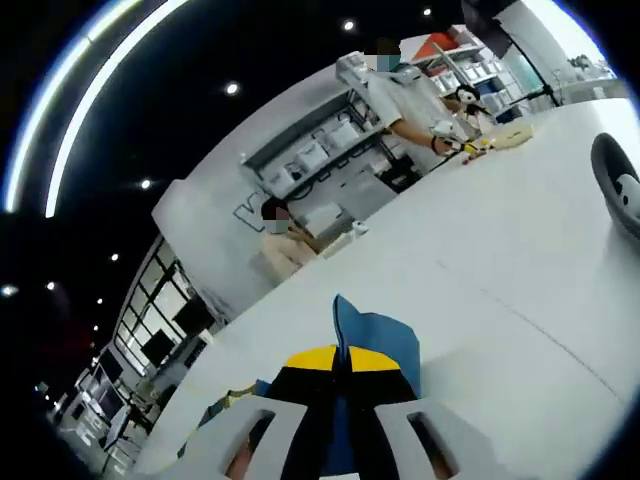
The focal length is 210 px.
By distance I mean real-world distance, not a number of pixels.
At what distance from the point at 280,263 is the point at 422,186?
1.048 metres

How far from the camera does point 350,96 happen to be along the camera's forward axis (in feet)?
6.703

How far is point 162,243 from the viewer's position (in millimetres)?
3019

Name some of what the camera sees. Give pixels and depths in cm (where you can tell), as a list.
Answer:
- blue sleeve [375,345]
- worktop [500,330]: 15.4 cm

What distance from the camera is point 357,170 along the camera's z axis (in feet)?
8.313

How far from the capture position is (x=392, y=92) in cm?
89.5

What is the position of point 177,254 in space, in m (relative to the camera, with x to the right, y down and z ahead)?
(-2.203, 0.038, 2.446)

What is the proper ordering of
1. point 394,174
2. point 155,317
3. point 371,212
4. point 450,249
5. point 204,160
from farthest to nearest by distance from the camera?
point 155,317, point 204,160, point 394,174, point 371,212, point 450,249

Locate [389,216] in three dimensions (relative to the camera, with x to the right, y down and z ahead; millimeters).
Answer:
(222, -137, 802)

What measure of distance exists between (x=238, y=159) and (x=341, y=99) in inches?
58.87

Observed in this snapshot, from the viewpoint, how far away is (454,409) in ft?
0.406

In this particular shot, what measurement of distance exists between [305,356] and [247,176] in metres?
2.803

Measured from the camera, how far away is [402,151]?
2.374 metres

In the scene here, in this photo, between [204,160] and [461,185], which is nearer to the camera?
[461,185]

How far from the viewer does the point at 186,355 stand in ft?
6.007

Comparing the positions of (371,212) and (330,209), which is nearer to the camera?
(371,212)

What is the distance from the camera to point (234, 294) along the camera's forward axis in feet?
8.531

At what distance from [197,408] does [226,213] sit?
8.320ft
